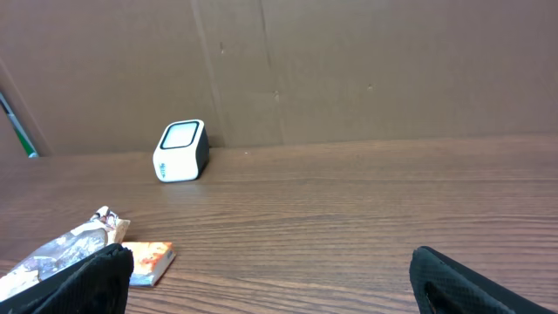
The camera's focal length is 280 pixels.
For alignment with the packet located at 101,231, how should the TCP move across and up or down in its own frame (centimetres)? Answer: Left: 23.5 cm and down: 17.6 cm.
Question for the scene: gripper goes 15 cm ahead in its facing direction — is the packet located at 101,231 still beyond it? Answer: Yep.
